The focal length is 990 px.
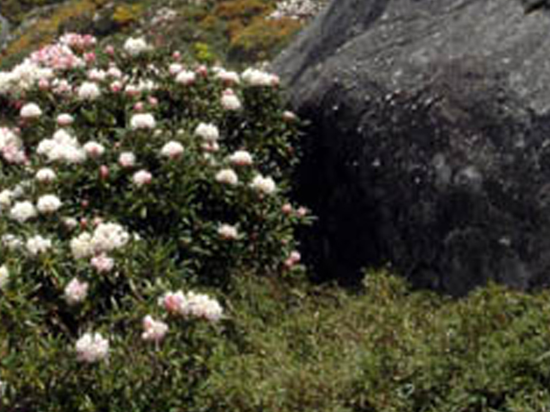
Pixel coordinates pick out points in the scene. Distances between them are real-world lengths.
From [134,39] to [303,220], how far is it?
9.36 feet

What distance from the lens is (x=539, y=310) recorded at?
6.26 meters

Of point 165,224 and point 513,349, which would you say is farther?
point 165,224

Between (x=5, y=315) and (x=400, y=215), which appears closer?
(x=5, y=315)

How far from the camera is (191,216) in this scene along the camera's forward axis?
7536 mm

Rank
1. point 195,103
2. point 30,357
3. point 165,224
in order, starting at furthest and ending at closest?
point 195,103 > point 165,224 > point 30,357

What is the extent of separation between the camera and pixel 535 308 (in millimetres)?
6376

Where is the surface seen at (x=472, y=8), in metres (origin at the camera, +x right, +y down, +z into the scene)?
(1.66, -1.66, 8.66)

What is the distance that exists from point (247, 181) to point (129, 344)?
2.51m

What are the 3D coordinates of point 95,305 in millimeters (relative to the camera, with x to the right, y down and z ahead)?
(-1192, 658, 6459)

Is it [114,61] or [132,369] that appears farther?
[114,61]

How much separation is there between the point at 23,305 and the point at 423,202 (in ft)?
11.4

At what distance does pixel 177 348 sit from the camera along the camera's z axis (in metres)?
5.94

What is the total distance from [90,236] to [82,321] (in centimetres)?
59

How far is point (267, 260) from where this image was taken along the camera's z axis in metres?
7.97

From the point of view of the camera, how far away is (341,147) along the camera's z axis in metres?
8.76

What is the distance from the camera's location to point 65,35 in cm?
1044

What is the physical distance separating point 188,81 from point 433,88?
7.24ft

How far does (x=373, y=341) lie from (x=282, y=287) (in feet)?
4.28

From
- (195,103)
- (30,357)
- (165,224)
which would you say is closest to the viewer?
(30,357)

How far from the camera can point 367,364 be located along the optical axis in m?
6.30

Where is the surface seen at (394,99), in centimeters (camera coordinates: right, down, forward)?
(98, -88, 834)

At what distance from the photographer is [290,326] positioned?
7.31m
